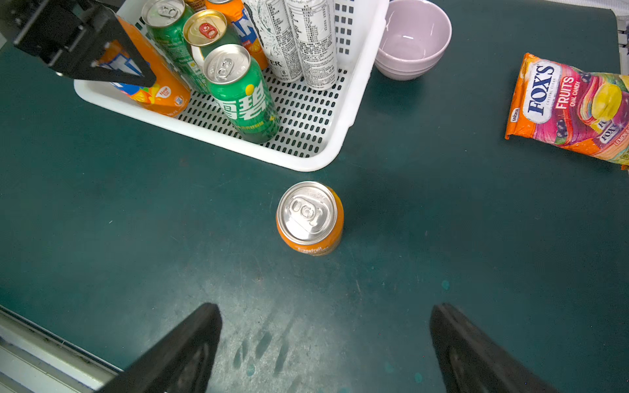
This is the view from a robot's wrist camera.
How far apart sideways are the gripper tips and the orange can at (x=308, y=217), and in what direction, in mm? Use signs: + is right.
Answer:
-12
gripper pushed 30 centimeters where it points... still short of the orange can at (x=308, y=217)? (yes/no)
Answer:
no
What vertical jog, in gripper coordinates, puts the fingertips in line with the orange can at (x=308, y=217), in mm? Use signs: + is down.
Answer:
20
